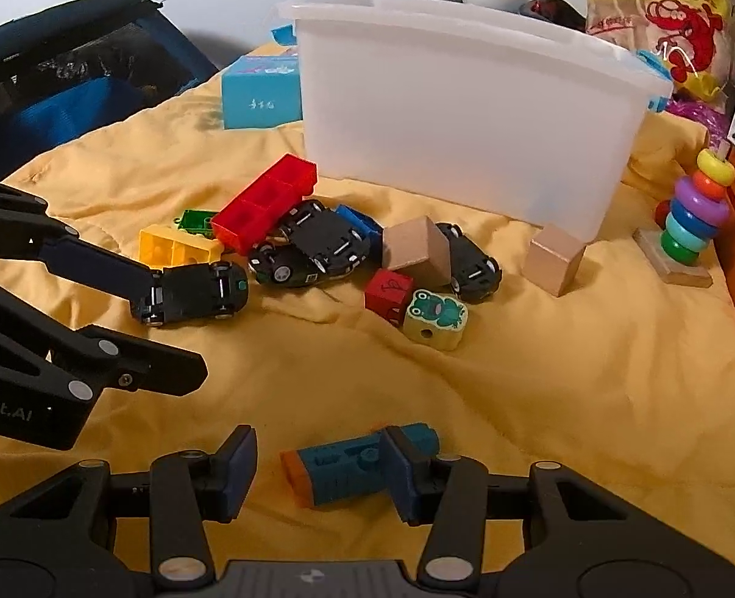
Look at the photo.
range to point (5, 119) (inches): 20.6
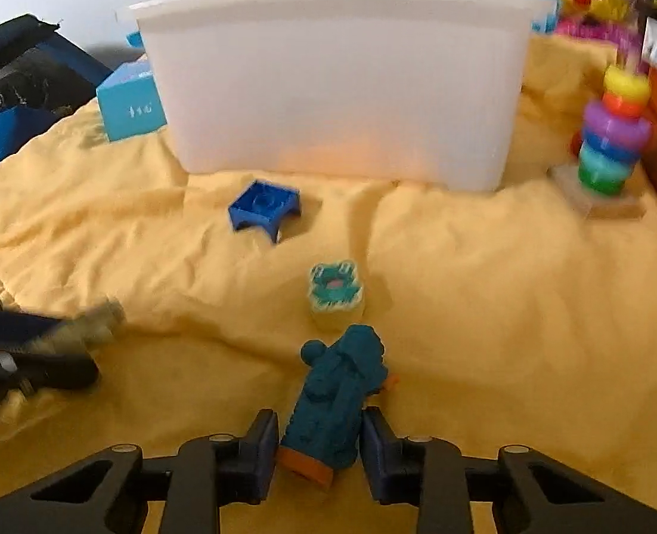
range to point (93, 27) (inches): 34.8
